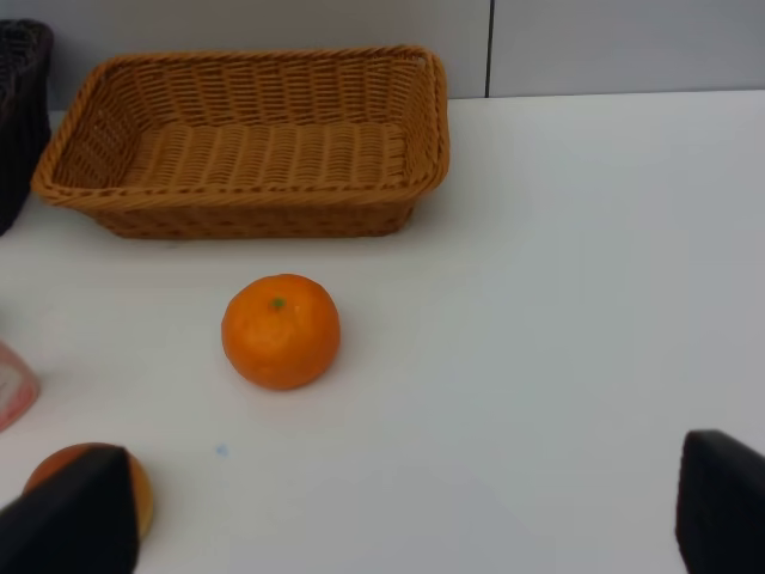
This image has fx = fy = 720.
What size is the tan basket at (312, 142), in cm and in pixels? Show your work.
True size ≈ 29.4 cm
Opposite edges: (46, 151), (447, 139)
Apparent size = sqrt((447 - 46)^2 + (151 - 139)^2) = 401 px
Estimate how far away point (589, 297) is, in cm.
50.1
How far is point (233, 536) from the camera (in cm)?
39.6
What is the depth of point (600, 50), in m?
0.642
